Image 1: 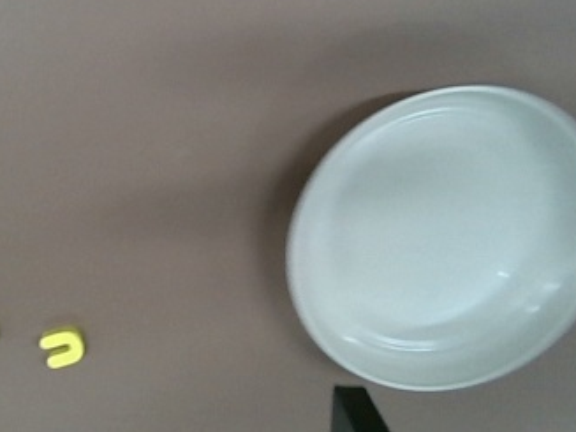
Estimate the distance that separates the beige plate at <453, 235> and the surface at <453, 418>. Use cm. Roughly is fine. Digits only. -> 14
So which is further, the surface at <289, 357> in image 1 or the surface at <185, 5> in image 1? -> surface at <289, 357> in image 1
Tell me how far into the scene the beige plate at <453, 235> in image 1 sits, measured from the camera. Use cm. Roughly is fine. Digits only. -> 45
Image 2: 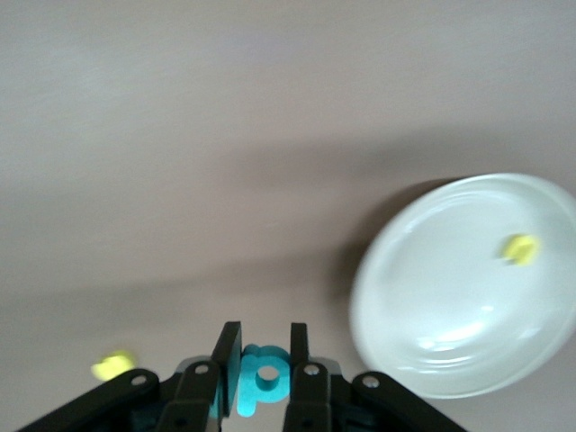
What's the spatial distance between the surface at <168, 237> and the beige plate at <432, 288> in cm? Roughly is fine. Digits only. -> 22
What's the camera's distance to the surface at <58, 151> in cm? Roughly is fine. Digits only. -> 23
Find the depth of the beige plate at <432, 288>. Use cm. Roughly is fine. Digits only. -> 29
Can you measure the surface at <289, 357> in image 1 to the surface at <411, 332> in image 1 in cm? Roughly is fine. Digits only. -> 8
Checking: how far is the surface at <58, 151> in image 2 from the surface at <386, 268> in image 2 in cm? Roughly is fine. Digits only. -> 26
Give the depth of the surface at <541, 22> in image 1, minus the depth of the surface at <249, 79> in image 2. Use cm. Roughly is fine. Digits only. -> 18
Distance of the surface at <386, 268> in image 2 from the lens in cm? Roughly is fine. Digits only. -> 28
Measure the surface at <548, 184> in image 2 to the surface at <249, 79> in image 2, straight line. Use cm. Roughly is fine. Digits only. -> 25
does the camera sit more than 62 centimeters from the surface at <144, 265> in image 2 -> Nope
